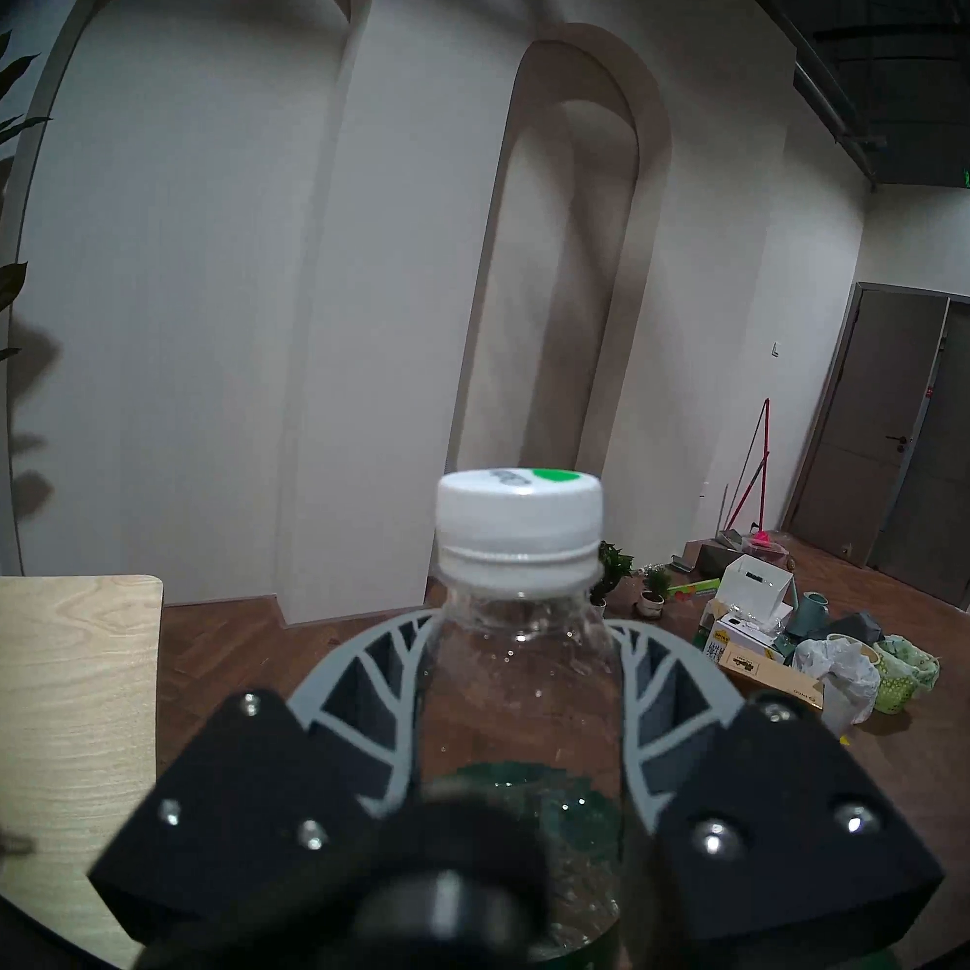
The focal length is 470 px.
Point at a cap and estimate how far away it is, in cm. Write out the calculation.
Location: (515, 530)
Edges: (436, 531), (601, 534)
Apparent span = √((601 − 436)² + (534 − 531)²) = 165 px
Real span ≈ 3.2 cm
Depth = focal length × real span ÷ apparent span = 470 × 3.2 ÷ 165 = 9.1 cm
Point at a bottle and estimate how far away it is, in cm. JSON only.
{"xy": [519, 675], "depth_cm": 8.8}
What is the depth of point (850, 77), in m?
2.918
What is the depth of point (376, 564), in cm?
162.0
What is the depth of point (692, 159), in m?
1.900
